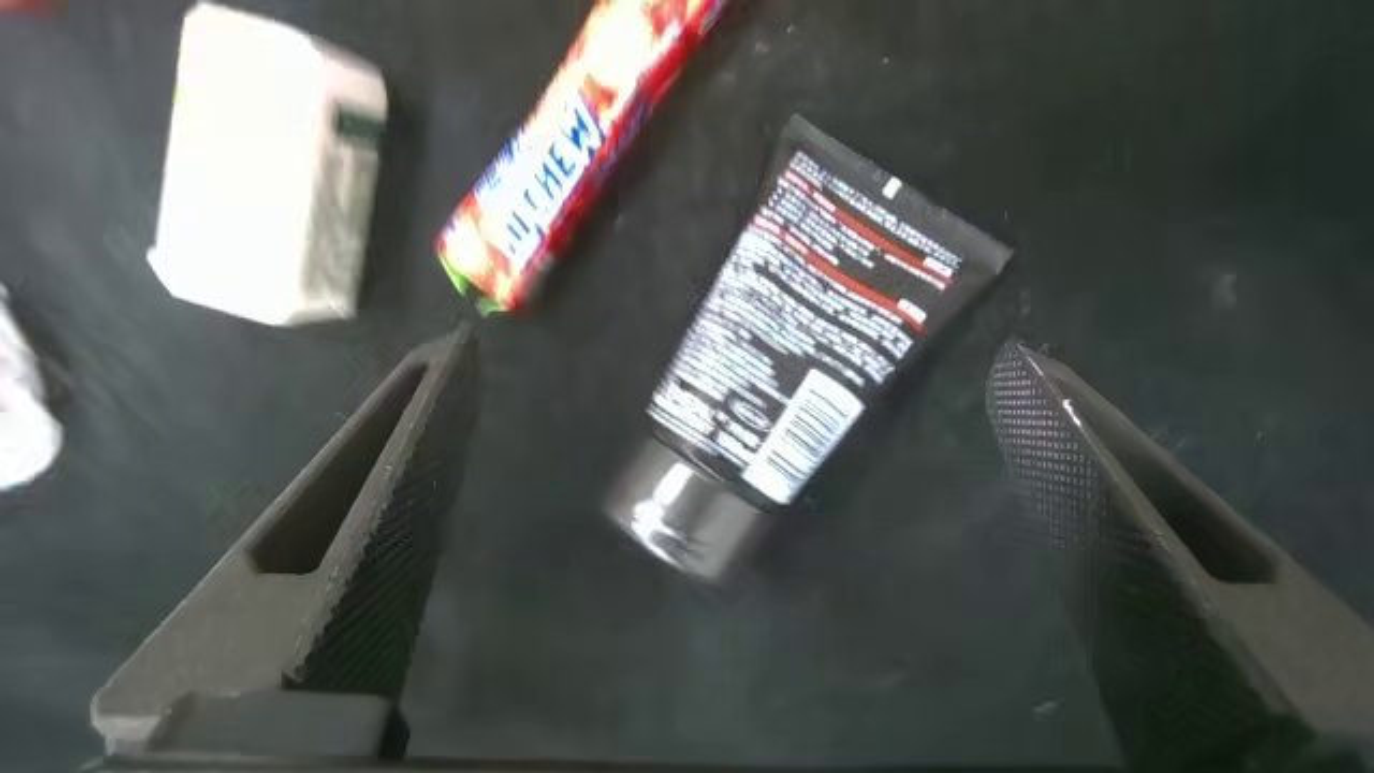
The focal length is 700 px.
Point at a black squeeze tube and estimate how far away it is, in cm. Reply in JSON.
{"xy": [855, 269], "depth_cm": 20.2}
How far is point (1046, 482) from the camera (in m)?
0.108
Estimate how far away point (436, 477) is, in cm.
10.8
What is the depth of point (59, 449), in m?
0.274
